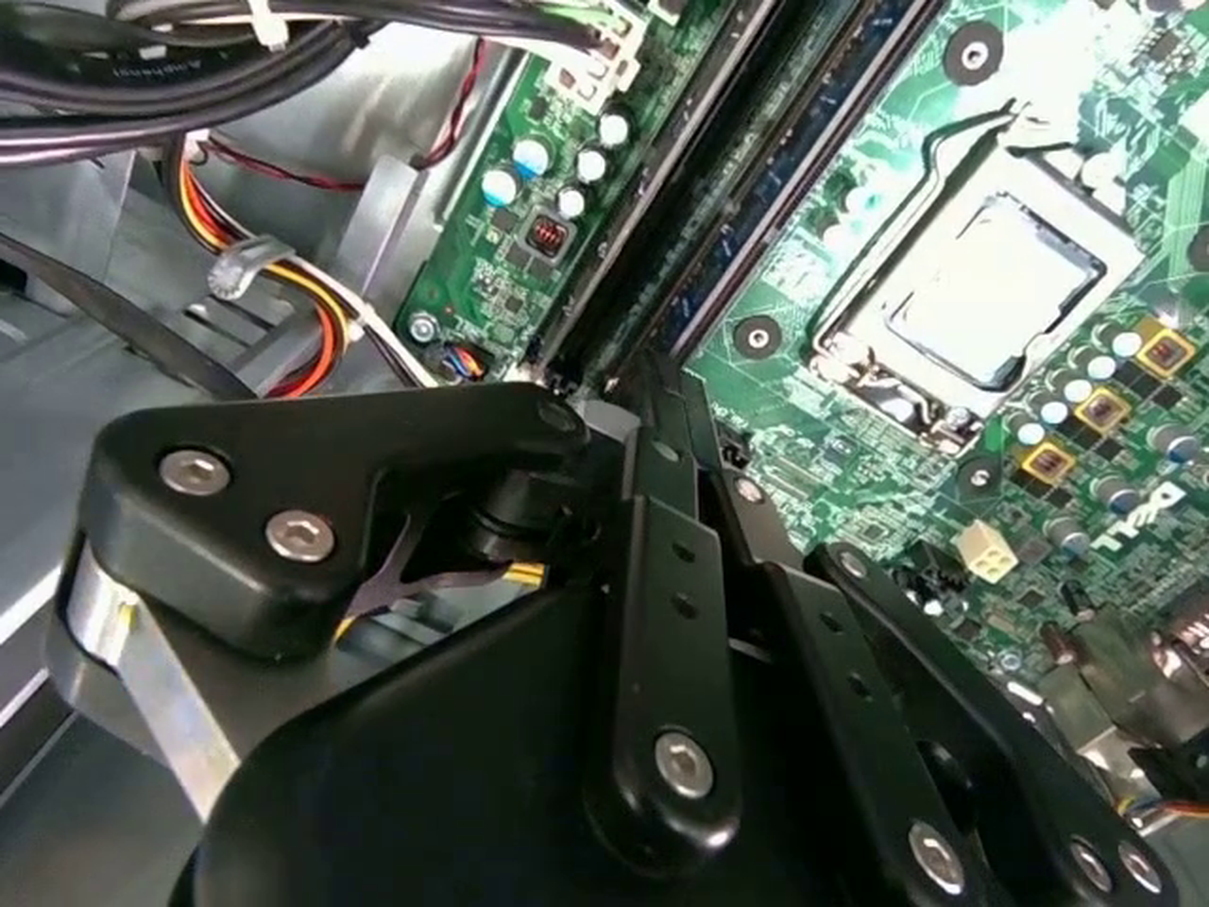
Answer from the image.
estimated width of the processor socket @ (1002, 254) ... 5 centimeters
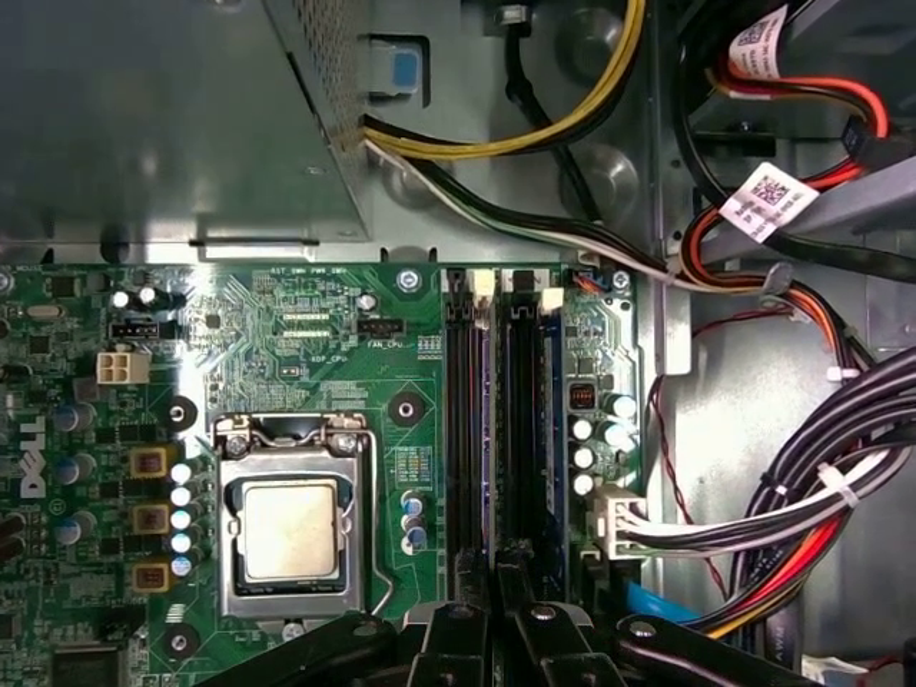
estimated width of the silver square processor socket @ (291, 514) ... 3 centimeters
